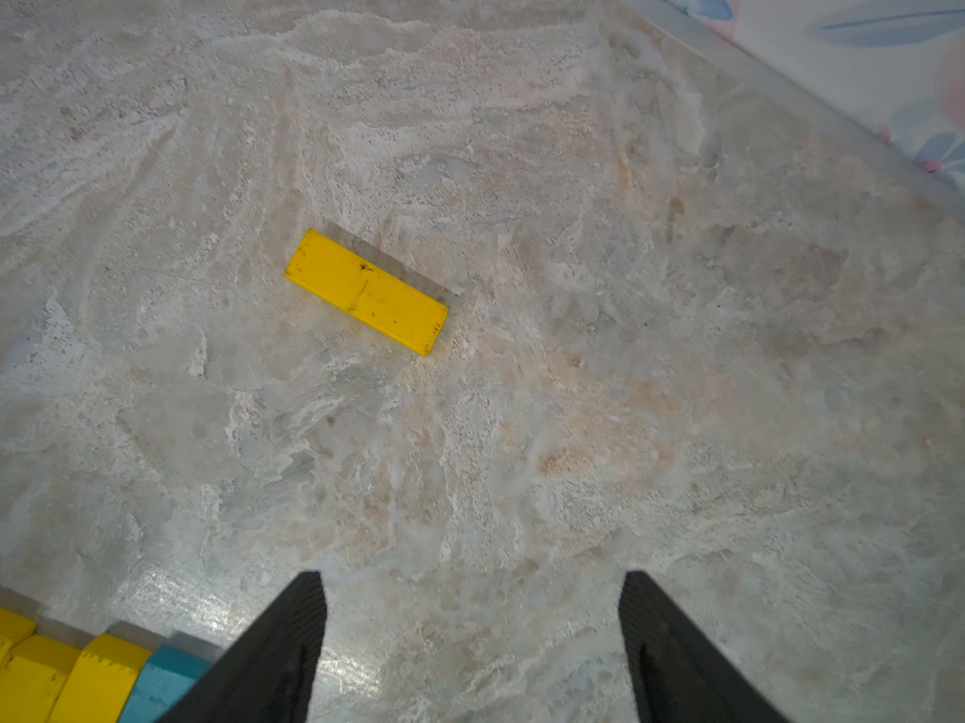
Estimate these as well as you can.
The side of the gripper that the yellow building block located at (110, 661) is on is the left.
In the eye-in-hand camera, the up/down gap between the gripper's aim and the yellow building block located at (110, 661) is 5.1 inches down.
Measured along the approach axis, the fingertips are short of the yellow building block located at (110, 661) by 2.2 inches.
